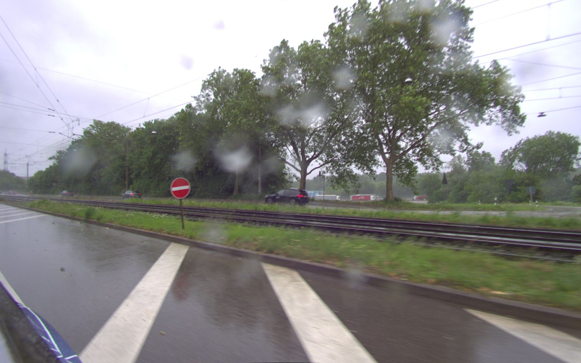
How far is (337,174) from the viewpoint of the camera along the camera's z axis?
40319 mm

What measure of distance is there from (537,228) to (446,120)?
1950 cm

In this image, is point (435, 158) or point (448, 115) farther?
point (435, 158)

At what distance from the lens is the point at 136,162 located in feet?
200

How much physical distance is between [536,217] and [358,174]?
29703 mm

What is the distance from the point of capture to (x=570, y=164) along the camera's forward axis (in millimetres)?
65553

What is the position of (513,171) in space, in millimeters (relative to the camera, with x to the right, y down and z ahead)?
(55410, -2111, 73632)

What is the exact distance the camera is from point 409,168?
29.9 meters

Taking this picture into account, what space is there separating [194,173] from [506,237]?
43503 millimetres

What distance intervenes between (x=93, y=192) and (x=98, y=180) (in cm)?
739

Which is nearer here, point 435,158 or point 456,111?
point 456,111

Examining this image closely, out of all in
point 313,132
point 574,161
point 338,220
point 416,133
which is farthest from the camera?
point 574,161

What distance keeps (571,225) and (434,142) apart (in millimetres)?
21716

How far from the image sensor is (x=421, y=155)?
103ft

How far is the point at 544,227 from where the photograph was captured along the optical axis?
31.0ft

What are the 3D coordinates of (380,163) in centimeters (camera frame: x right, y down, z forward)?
(1094, -193, 3491)

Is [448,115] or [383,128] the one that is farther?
[448,115]

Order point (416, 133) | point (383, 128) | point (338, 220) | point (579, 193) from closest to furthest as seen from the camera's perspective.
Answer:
point (338, 220) < point (383, 128) < point (416, 133) < point (579, 193)

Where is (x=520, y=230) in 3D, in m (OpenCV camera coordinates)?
(7.12, 1.47, 9.18)

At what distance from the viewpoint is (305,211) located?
52.8ft

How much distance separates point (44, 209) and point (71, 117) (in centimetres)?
1600

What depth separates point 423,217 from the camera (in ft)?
39.9

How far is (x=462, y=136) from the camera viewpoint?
1113 inches
